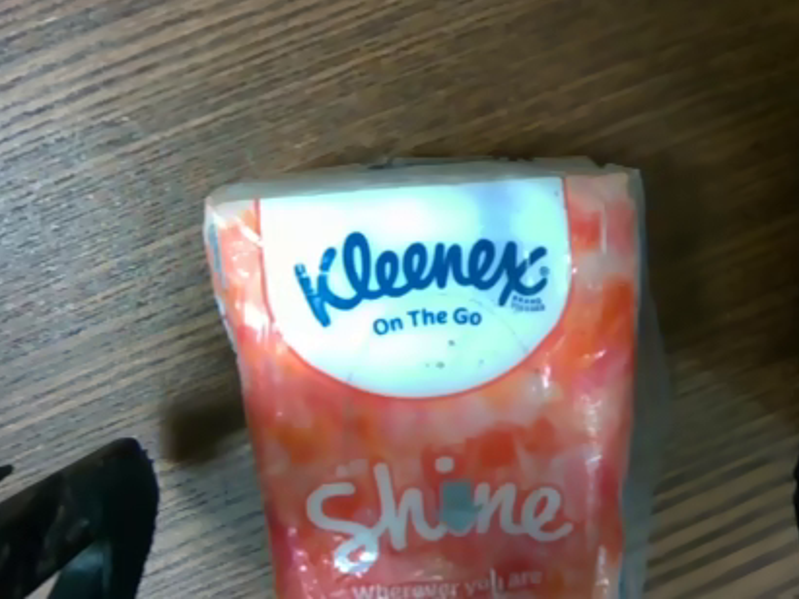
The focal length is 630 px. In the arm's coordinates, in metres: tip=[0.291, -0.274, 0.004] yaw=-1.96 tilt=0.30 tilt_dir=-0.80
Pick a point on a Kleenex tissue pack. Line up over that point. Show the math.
Kleenex tissue pack: pixel (438, 384)
Spot straight below the gripper: (473, 474)
Offset right in the picture: about -0.006 m
Offset up in the picture: about 0.020 m
Picture right, in the arm's axes = (cos(yaw), sin(yaw)) = (cos(-1.96), sin(-1.96)) = (-0.379, -0.925)
Picture up, in the arm's axes = (-sin(yaw), cos(yaw)) = (0.925, -0.379)
Move = offset right * picture right + offset up * picture up = -0.006 * (-0.379, -0.925) + 0.020 * (0.925, -0.379) = (0.021, -0.002) m
Goal = tip + move = (0.291, -0.274) + (0.021, -0.002) = (0.312, -0.276) m
Length of the move = sqrt(0.021^2 + (-0.002)^2) = 0.021 m
Lined up before the move (within 0.02 m)? 0.021 >= 0.02, so no
